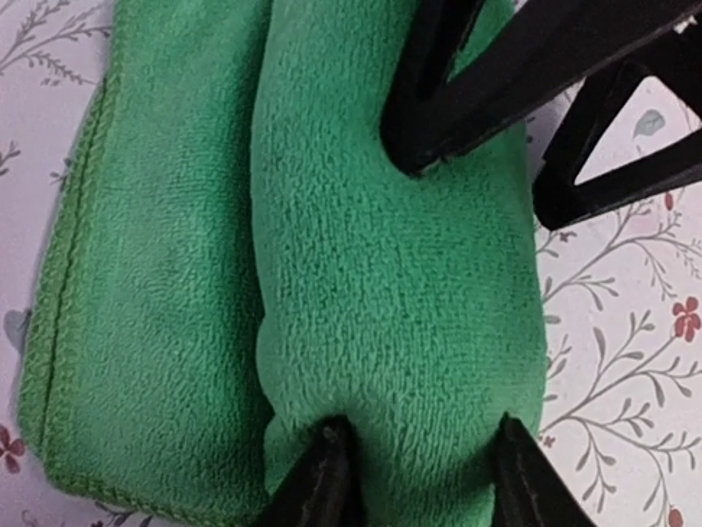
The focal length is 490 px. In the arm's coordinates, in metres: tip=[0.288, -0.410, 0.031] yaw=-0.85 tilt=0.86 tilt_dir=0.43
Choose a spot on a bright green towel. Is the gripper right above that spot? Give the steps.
Bright green towel: pixel (402, 327)
Going straight down, the gripper lands at: (421, 439)
Offset right in the picture ≈ -0.010 m
Offset up in the picture ≈ 0.022 m
Picture right, in the arm's axes = (cos(yaw), sin(yaw)) = (cos(-0.85), sin(-0.85)) = (0.660, -0.751)
Picture up, in the arm's axes = (-sin(yaw), cos(yaw)) = (0.751, 0.660)
Move = offset right * picture right + offset up * picture up = -0.010 * (0.660, -0.751) + 0.022 * (0.751, 0.660) = (0.010, 0.022) m
New position = tip + move = (0.288, -0.410) + (0.010, 0.022) = (0.298, -0.388) m
Length of the move = sqrt(0.010^2 + 0.022^2) = 0.024 m
Lined up (within 0.02 m)? 0.024 >= 0.02, so no
